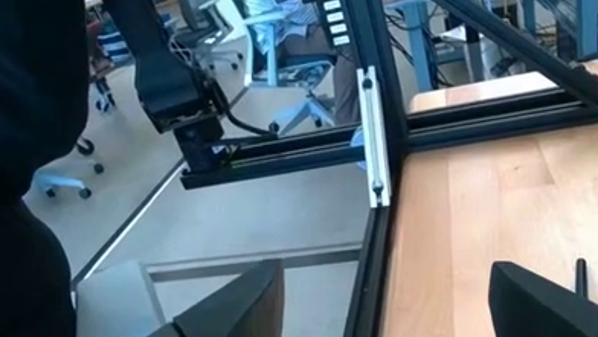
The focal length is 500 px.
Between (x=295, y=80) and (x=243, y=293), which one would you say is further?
(x=295, y=80)

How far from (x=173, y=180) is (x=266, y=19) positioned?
139.9 cm

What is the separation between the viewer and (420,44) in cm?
170.8

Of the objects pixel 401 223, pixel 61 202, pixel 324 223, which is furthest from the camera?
pixel 61 202

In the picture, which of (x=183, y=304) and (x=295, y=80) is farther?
(x=295, y=80)

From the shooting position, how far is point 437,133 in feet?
1.789

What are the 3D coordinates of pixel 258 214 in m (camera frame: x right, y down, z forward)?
(-0.176, 0.209, 2.275)

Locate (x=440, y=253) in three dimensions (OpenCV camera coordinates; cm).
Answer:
(11.5, 6.9, 39.0)

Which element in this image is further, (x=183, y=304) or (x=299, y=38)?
(x=299, y=38)

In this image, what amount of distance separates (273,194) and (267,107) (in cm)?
118.0

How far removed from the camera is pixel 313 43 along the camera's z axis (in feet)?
6.701

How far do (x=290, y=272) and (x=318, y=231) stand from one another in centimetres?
27.3

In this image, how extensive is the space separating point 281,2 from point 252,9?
0.357 ft

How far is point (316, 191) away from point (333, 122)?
16.78 inches

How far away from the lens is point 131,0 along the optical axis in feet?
1.839

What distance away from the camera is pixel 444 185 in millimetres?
481

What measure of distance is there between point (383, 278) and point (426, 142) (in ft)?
0.705

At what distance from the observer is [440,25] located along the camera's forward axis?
3363 millimetres

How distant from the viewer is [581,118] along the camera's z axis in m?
0.495

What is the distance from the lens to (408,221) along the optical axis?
44.5 centimetres

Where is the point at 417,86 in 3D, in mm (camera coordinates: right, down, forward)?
(443, -305, 1830)

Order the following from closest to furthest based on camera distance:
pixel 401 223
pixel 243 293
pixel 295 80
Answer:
1. pixel 243 293
2. pixel 401 223
3. pixel 295 80

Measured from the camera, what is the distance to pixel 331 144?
618mm
